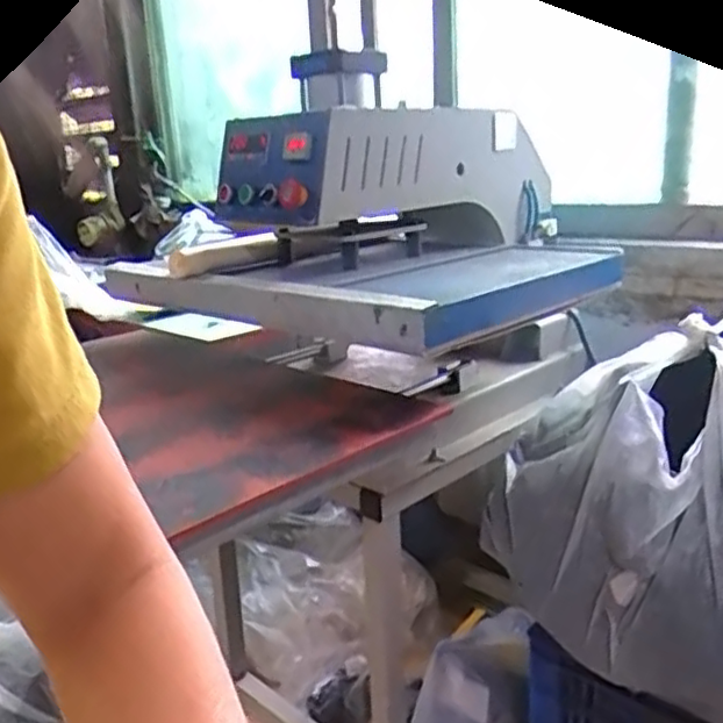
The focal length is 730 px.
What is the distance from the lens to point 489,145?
1.235 metres

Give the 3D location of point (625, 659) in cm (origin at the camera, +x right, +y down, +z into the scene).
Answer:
(31.7, 35.7, 87.7)

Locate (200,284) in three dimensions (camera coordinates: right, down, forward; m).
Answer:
(-0.238, -0.114, 1.081)

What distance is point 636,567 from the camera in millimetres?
869

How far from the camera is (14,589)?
0.302 meters

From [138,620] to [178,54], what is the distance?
2.596m

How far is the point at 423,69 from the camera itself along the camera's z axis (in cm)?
169.2

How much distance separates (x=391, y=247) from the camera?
130.2 cm

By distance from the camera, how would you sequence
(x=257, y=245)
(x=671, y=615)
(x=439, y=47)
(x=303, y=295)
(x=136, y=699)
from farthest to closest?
1. (x=439, y=47)
2. (x=257, y=245)
3. (x=303, y=295)
4. (x=671, y=615)
5. (x=136, y=699)

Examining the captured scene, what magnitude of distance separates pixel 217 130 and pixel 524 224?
59.26 inches

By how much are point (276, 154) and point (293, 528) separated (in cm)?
102.7

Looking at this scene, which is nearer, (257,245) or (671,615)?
(671,615)

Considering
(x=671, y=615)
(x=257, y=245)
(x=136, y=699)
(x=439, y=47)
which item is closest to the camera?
(x=136, y=699)

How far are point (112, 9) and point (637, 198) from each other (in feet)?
6.145

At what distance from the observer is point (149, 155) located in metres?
2.578

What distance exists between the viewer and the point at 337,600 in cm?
159.2

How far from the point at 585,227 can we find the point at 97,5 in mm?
1892

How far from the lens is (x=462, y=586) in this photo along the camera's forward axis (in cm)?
175.9

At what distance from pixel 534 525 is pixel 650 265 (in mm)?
758

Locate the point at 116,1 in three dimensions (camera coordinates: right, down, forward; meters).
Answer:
(-0.831, -1.221, 2.485)

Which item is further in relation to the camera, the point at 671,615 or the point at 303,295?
the point at 303,295

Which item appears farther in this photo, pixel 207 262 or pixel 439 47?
pixel 439 47

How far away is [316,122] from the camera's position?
0.994 metres
